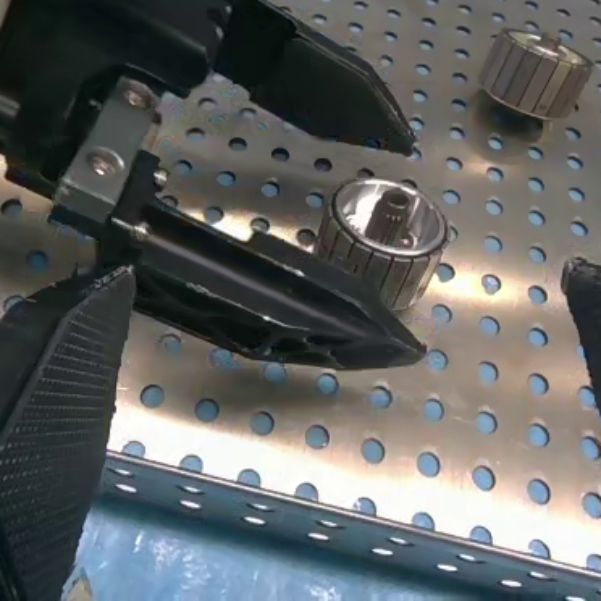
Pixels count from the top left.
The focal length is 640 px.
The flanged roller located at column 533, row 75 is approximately 0.037 meters in width.
